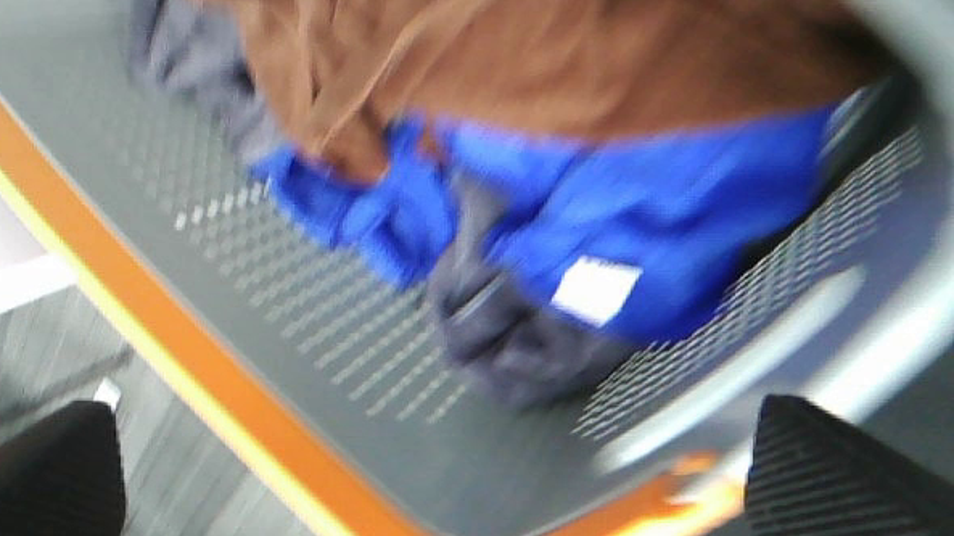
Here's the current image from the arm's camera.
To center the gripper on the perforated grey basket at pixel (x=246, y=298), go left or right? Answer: Left, I think.
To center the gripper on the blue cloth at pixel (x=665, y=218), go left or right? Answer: Right, I think.
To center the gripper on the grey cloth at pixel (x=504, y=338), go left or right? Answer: Right, I think.
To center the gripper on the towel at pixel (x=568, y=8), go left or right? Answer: Right, I think.
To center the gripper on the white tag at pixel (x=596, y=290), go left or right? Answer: Right, I think.
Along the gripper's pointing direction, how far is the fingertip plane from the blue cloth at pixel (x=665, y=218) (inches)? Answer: That'd be 8.1 in.
